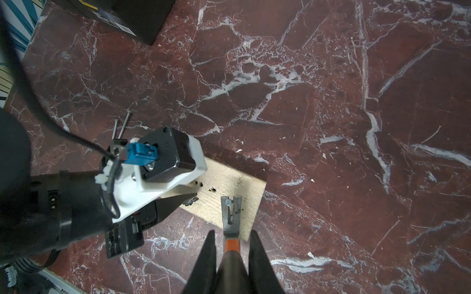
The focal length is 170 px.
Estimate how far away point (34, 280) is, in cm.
31.8
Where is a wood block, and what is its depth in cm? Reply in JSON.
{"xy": [223, 181], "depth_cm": 24.3}
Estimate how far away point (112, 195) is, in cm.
13.7
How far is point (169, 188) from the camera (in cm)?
13.6
